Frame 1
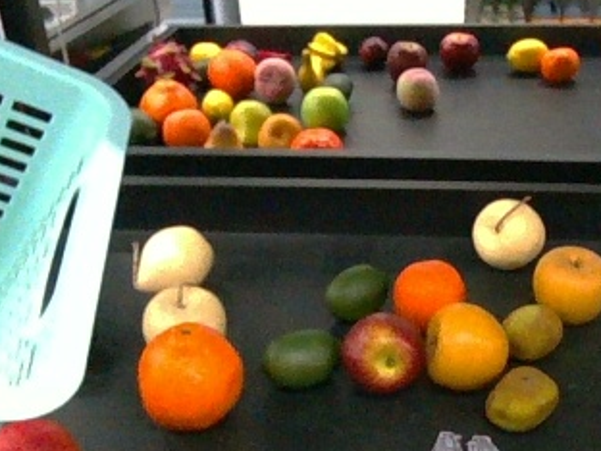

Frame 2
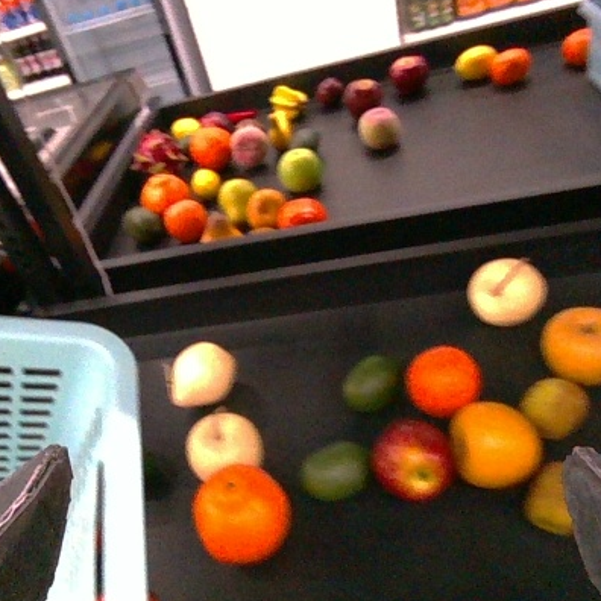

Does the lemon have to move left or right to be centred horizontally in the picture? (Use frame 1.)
Left
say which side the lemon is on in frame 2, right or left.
Left
